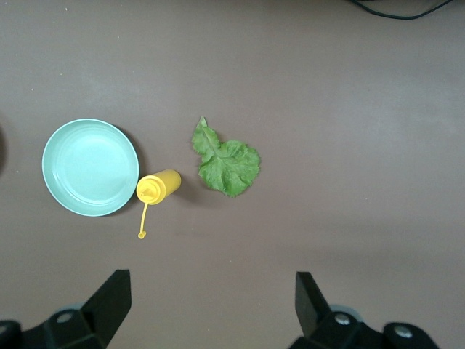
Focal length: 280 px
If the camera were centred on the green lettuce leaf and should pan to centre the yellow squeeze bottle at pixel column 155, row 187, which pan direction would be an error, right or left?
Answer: right
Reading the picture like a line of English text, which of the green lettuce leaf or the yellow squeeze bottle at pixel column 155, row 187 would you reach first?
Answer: the yellow squeeze bottle
